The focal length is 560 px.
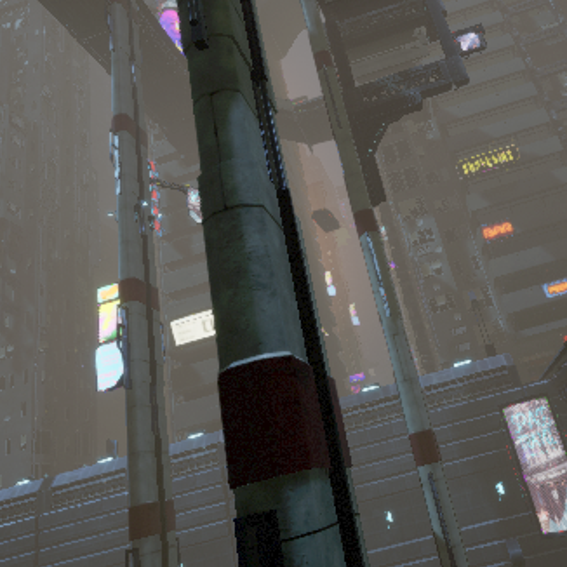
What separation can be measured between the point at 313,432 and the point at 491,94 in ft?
159

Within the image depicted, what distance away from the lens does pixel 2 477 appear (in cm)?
5643

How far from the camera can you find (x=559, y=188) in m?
42.7

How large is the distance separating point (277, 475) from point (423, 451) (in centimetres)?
1566

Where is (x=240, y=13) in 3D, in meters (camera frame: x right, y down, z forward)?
(-0.64, -4.25, 8.42)

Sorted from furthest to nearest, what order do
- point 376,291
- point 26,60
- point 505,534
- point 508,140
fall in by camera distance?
point 26,60, point 508,140, point 505,534, point 376,291

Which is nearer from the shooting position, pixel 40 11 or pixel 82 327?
pixel 82 327

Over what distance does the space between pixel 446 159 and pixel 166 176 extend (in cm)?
2805

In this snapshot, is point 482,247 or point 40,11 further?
point 40,11

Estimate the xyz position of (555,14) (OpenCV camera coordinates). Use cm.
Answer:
(2631, -2599, 4808)

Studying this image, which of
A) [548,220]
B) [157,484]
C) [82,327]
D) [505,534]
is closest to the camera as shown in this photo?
[157,484]

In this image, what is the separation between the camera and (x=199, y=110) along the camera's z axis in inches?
283

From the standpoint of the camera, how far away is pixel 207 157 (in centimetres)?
688

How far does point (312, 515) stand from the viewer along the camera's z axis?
5.39 m

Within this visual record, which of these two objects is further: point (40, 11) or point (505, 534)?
point (40, 11)

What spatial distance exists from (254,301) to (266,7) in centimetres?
6973

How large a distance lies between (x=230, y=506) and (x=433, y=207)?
2914 centimetres

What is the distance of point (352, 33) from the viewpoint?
29743 mm

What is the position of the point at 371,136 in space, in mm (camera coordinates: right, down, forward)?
(4170, -6928, 25053)

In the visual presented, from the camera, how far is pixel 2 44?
7376 cm

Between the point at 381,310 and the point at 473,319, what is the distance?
85.4 feet

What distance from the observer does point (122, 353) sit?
23966 millimetres

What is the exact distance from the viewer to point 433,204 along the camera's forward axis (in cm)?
4861
